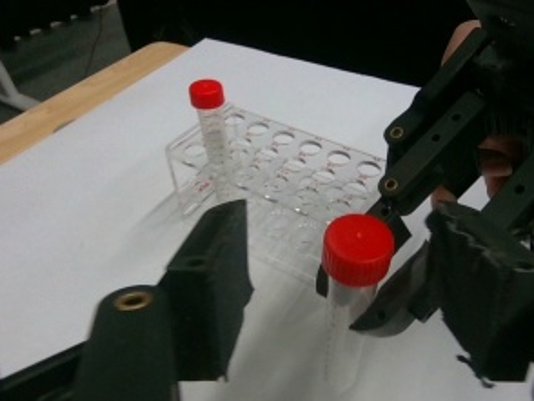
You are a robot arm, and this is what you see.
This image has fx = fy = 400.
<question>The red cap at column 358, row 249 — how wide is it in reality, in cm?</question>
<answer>2.0 centimetres.</answer>
